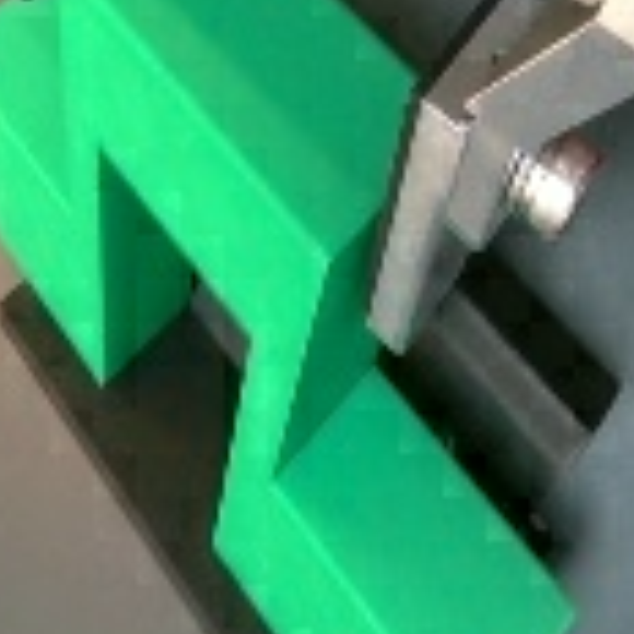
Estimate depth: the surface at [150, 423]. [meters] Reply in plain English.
0.211 metres.
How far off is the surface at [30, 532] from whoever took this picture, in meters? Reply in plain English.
About 0.265 metres from the camera.
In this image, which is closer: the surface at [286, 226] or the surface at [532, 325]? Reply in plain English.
The surface at [286, 226], it seems.
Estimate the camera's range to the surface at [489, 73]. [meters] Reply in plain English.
Maybe 0.106 metres.
